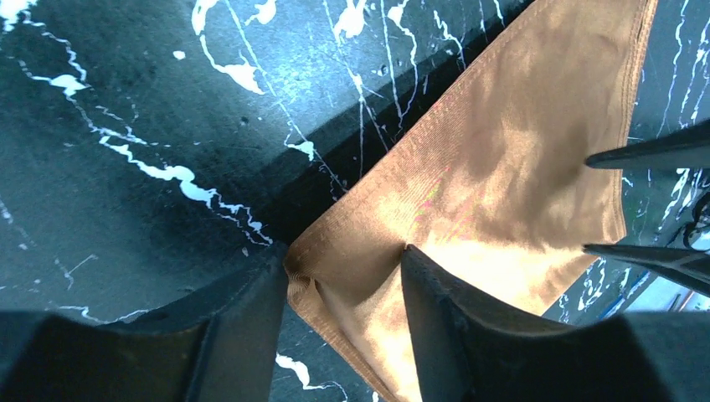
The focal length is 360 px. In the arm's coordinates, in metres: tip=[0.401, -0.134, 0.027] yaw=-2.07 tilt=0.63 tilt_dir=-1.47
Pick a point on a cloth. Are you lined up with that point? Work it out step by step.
Cloth: pixel (481, 192)
Spot straight below the gripper: (342, 247)
Error right in the picture ≈ 0.089 m
Error up in the picture ≈ -0.003 m
Picture right, in the arm's axes = (cos(yaw), sin(yaw)) = (cos(-2.07), sin(-2.07)) = (-0.479, -0.878)
Picture up, in the arm's axes = (-sin(yaw), cos(yaw)) = (0.878, -0.479)
Move = error right × picture right + error up × picture up = 0.089 × (-0.479, -0.878) + (-0.003) × (0.878, -0.479) = (-0.045, -0.077) m
New position = tip + move = (0.401, -0.134) + (-0.045, -0.077) = (0.356, -0.211) m
Length of the move = √((-0.045)² + (-0.077)²) = 0.089 m
Lined up (within 0.02 m)? 0.089 ≥ 0.02, so no
